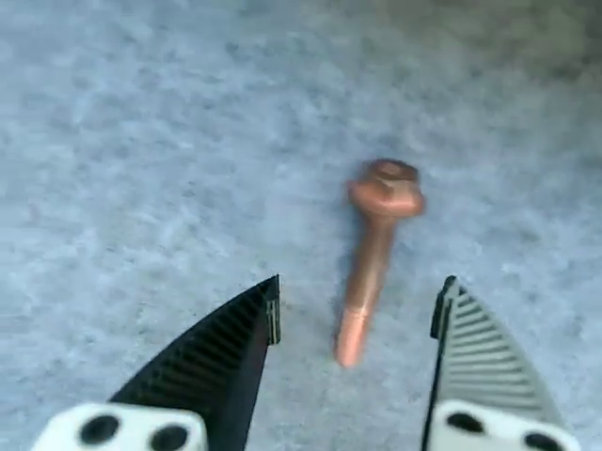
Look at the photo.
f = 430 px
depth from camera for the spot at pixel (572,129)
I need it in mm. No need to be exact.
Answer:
103 millimeters
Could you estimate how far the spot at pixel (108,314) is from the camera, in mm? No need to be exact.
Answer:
143 millimeters
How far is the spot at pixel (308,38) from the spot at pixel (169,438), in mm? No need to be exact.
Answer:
85 millimeters
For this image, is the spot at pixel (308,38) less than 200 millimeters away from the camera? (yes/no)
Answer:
yes
